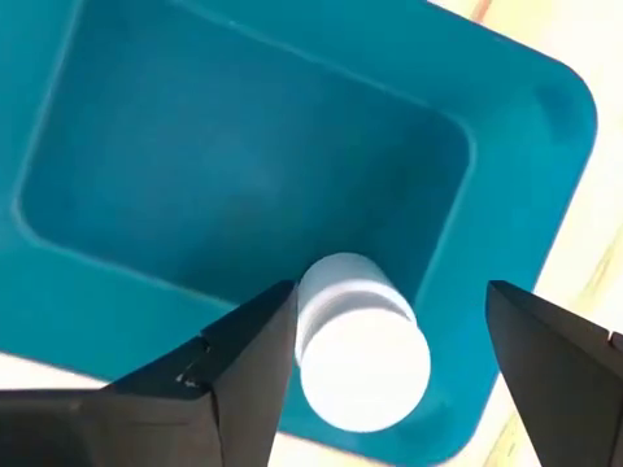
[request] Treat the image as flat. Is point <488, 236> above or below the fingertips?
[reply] above
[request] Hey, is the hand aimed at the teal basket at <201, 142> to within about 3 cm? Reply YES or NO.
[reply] NO
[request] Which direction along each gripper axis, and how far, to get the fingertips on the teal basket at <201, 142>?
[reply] 7.6 cm to the left / 3.0 cm up / 7.6 cm forward
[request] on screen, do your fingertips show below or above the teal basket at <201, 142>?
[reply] below
